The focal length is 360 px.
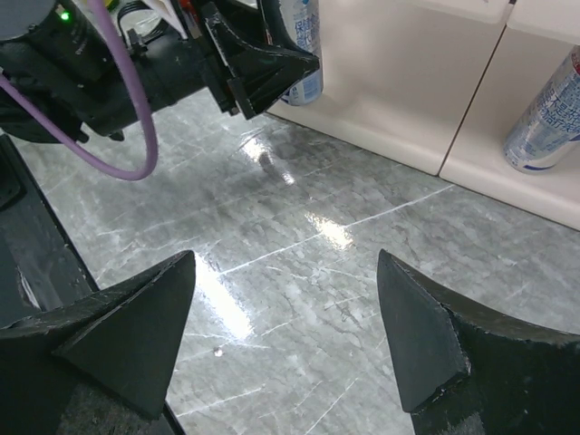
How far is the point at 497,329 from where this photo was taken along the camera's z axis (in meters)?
0.07

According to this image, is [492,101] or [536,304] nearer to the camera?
[536,304]

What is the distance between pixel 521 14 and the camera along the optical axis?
0.609 ft

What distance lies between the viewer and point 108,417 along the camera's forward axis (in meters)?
0.08

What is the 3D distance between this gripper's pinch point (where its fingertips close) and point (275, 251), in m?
0.25

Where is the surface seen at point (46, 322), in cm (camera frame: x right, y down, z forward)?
(-5.4, 2.3, 7.6)

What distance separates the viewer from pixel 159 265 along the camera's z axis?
0.410 ft

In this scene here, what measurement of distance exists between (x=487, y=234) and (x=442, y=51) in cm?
21.4

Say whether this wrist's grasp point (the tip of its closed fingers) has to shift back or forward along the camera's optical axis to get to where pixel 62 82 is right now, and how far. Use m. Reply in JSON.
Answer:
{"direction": "forward", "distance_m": 0.098}

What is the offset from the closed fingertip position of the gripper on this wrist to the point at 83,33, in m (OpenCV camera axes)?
(-0.138, -0.141, 0.089)

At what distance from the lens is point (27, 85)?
10.41 inches

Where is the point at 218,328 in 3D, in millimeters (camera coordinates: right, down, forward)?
(-83, 121, 380)

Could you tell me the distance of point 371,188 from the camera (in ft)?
1.30

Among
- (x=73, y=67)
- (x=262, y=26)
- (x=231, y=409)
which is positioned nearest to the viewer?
(x=73, y=67)

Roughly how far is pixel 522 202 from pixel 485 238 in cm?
5.0

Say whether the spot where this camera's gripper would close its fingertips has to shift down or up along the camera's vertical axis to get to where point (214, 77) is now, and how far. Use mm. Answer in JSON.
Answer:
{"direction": "up", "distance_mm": 130}

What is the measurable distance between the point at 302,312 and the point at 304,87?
233 millimetres

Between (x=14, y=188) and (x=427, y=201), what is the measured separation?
0.53m

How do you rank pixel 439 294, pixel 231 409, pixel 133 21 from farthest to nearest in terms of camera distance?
1. pixel 133 21
2. pixel 231 409
3. pixel 439 294

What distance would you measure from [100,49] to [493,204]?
14.97 inches

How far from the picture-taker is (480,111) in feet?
1.23

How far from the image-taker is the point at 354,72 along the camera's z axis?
417mm

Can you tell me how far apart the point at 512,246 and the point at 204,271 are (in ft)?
1.07

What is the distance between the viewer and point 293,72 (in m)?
0.32

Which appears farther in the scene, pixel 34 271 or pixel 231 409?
pixel 34 271

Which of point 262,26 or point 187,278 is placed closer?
point 187,278

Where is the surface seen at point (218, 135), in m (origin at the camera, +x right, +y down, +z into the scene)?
(-0.099, -0.102, 0.453)
